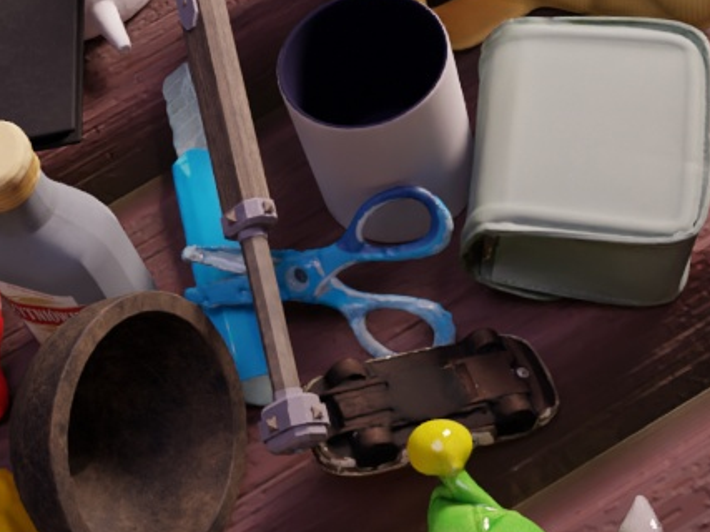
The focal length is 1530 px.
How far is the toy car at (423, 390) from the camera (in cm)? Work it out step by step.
Opposite edges: (311, 450), (558, 395)
Physical size across the view: about 11.0 cm
Size in pixels = sqrt((558 - 311)^2 + (450 - 395)^2) = 253 px
Depth = focal length * physical size / size in pixels = 1530 * 11.0 / 253 = 66.5 cm
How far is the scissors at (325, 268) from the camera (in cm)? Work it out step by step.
Opposite edges: (189, 293), (451, 231)
Physical size across the view: about 12.4 cm
Size in pixels = sqrt((451 - 189)^2 + (293 - 231)^2) = 269 px
Depth = focal length * physical size / size in pixels = 1530 * 12.4 / 269 = 70.5 cm
